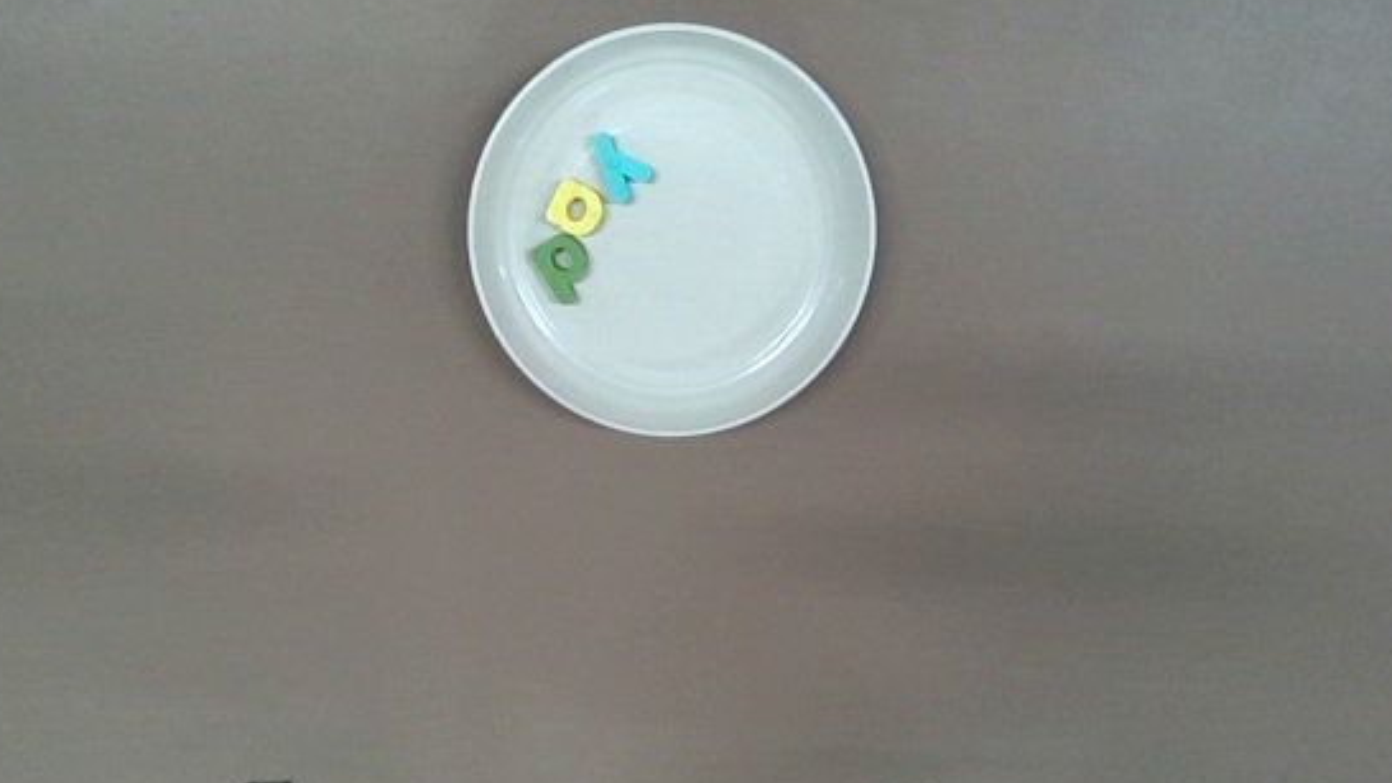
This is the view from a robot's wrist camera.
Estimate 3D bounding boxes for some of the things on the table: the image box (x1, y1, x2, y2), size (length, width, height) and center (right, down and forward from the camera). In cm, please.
1. white plate: [469, 23, 874, 436]; [19.3, 19.1, 2.0]; [-1.2, -7.6, 49.8] cm

